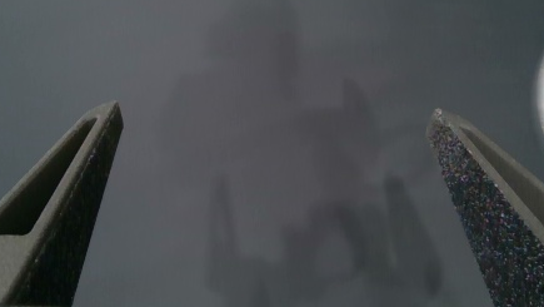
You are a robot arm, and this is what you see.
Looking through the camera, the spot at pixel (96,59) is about 271 mm away.
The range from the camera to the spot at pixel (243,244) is 247 mm.
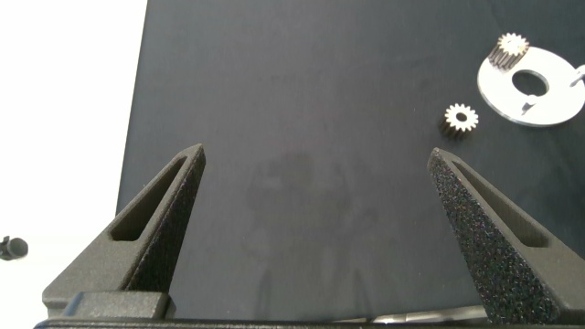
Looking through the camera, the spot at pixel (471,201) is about 95 mm away.
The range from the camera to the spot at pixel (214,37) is 515 mm.
